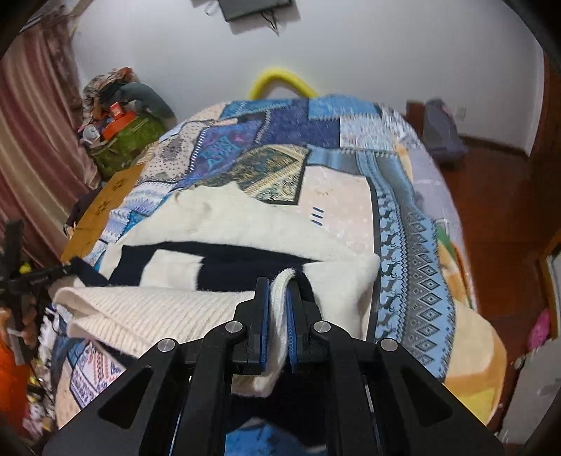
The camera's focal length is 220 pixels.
Point (378,356) has a depth from the camera of 2.4 inches.
In this image, the depth of point (181,76) is roughly 45.1 inches.
From the viewpoint of this photo, point (178,346) is 2.6 inches away.
Judging by eye, point (229,363) is 2.5 inches from the camera.
Of point (207,84) and point (167,151), the one farther from the camera is point (207,84).
The depth of point (260,93) is 47.6 inches.
